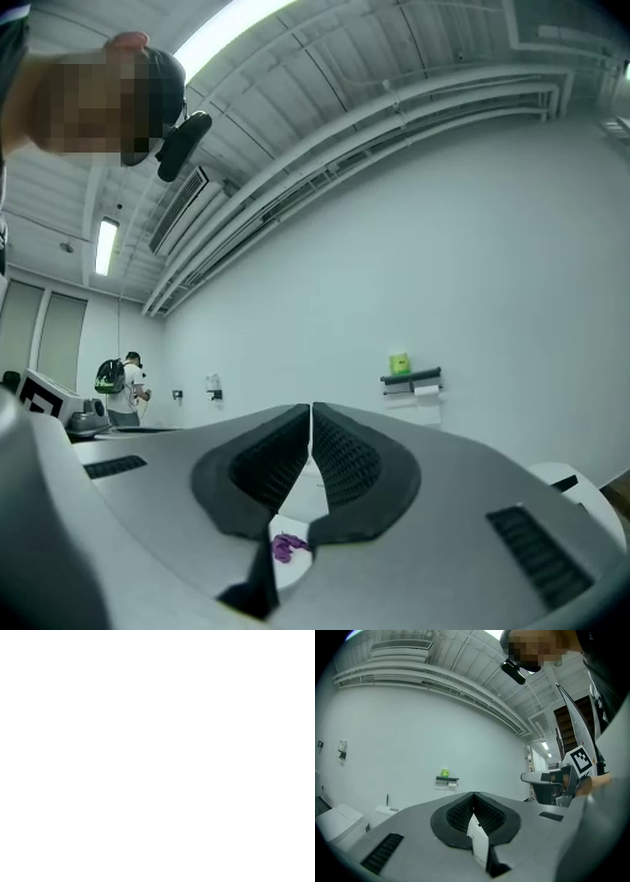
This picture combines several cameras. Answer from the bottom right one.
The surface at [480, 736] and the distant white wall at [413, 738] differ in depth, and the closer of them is the distant white wall at [413, 738].
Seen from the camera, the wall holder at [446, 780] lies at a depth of 0.9 m.
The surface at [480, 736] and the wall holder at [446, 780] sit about 1.0 m from each other.
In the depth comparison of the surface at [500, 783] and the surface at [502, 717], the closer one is the surface at [500, 783].
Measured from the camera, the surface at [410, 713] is 0.8 m away.
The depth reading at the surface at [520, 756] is 2.1 m.
